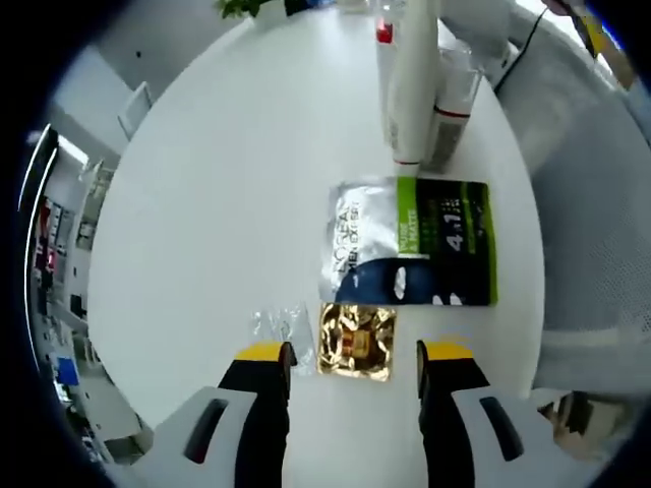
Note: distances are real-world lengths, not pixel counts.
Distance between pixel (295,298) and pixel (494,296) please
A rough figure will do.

roughly 18 centimeters

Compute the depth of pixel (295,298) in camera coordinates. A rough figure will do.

Pixel (295,298) sits about 19 centimeters away.

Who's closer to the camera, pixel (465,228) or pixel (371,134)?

It's pixel (465,228).

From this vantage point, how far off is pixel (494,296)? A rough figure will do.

About 16 centimeters from the camera.

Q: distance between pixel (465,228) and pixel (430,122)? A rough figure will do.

About 10 centimeters.

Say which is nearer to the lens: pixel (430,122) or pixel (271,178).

Pixel (430,122) is in front.

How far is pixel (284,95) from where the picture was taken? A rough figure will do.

It's 26 centimeters away.

